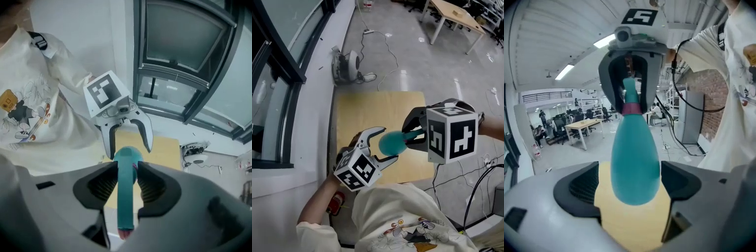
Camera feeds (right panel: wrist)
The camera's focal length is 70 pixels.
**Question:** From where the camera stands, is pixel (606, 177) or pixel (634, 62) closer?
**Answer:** Pixel (634, 62)

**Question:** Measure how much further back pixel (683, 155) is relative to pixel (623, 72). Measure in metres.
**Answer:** 1.47 meters

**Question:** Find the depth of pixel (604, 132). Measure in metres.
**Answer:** 3.34 meters

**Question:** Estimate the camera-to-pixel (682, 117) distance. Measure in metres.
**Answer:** 1.99 meters

